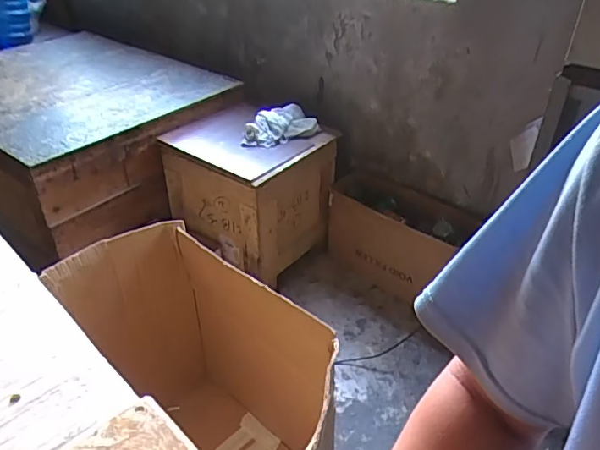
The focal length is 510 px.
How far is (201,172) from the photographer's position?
1.779 m

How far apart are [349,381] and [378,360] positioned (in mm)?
121

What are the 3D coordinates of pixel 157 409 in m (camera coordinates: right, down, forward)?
(-0.153, 0.199, 0.544)

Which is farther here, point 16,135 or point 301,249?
point 301,249

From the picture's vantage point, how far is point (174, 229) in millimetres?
1213

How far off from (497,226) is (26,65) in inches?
89.08

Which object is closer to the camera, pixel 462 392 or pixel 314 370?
pixel 462 392

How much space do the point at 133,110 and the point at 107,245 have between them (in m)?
0.730

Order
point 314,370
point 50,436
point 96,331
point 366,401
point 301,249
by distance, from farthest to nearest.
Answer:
point 301,249
point 366,401
point 96,331
point 314,370
point 50,436

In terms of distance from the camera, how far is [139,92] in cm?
188.5

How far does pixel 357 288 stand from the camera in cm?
198.2

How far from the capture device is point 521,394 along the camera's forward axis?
32.7 centimetres

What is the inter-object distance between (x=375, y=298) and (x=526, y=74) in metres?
0.948

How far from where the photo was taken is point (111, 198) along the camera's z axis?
1.724m

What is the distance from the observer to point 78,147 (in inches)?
61.87

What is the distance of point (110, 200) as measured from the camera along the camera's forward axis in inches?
68.04

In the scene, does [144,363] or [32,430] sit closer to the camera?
[32,430]

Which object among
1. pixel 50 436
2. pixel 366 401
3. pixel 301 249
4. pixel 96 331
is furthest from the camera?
pixel 301 249

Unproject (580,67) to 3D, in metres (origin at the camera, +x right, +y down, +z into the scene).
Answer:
(0.654, -0.368, 1.180)

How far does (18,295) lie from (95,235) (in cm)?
94.4

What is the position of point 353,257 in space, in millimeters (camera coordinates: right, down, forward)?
(206, 126, 1957)

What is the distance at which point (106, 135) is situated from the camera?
1663 mm

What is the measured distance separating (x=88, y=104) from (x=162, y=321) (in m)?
0.893
